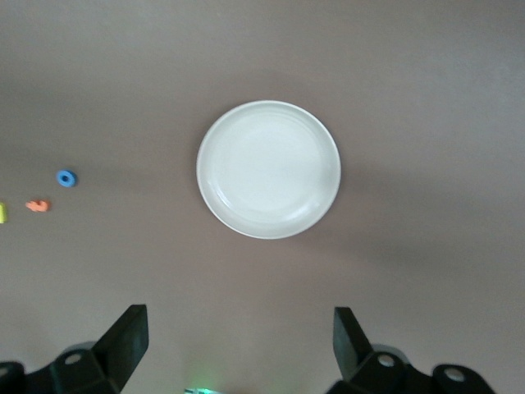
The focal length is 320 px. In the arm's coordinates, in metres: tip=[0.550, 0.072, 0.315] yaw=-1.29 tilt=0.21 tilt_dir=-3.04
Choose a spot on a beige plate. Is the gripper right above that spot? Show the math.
Beige plate: at (268, 169)
Where the gripper would land: (262, 171)
Gap right in the image ≈ 0.009 m
Gap up in the image ≈ 0.003 m
Image right, in the arm's axes = (cos(yaw), sin(yaw)) = (cos(-1.29), sin(-1.29)) = (0.277, -0.961)
Image up, in the arm's axes = (-sin(yaw), cos(yaw)) = (0.961, 0.277)
Move = gap right · image right + gap up · image up = 0.009 · (0.277, -0.961) + 0.003 · (0.961, 0.277) = (0.005, -0.008) m
Goal = tip + move = (0.550, 0.072) + (0.005, -0.008) = (0.555, 0.064) m
Distance to move = √(0.005² + (-0.008)²) = 0.009 m
Lined up (within 0.02 m)? 0.009 < 0.02, so yes
